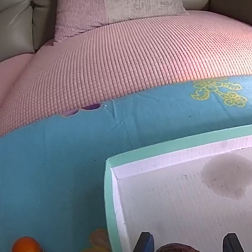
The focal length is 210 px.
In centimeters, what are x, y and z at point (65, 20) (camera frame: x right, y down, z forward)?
(-20.3, -32.8, 57.7)

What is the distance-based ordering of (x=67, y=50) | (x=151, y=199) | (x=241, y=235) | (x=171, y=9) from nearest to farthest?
(x=241, y=235)
(x=151, y=199)
(x=67, y=50)
(x=171, y=9)

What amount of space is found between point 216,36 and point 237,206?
1.323ft

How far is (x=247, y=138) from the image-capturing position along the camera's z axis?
192 millimetres

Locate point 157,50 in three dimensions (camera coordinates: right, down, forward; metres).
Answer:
(0.052, -0.151, 0.395)

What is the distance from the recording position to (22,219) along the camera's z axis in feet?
0.630

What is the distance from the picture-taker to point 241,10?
1.935ft

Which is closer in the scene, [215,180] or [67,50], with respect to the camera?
[215,180]

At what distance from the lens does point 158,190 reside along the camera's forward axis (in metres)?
0.182

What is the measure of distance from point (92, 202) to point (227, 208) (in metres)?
0.126

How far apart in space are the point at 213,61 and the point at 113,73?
0.592 ft

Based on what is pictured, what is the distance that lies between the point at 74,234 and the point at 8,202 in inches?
4.04

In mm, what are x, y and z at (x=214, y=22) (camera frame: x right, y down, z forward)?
(216, -305, 511)

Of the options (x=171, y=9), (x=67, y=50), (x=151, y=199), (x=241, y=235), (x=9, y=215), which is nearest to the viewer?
(x=241, y=235)

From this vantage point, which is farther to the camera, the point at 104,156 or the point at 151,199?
the point at 104,156

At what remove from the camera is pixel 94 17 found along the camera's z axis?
0.573 m

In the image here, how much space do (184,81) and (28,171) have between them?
248 millimetres

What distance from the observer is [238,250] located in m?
0.076

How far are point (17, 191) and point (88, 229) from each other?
108 millimetres

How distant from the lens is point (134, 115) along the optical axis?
0.874 feet

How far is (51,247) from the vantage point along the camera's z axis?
165 mm

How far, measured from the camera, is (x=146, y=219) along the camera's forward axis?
16.4 centimetres

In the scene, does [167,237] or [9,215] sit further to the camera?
[9,215]
